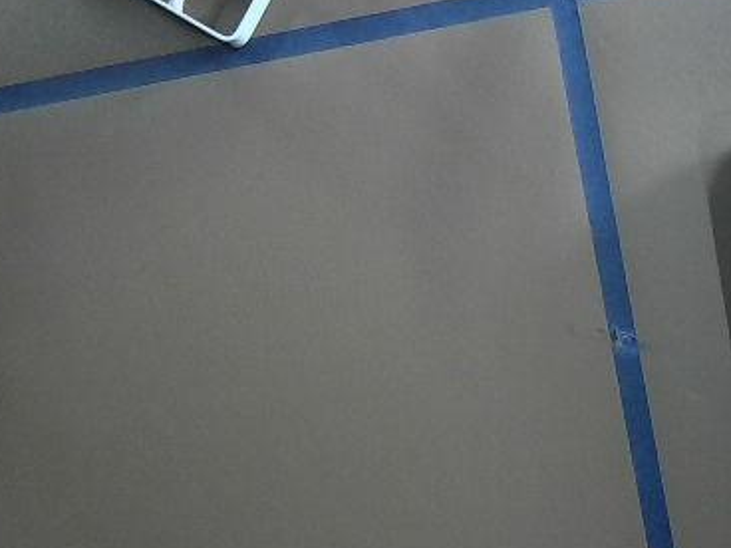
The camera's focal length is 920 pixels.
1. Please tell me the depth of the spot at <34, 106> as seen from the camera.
36.0cm
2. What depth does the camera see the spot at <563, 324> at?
34.4cm
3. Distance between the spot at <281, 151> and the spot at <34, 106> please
9.5cm
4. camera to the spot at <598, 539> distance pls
34.9cm
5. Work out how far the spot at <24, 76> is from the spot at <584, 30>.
21.1cm
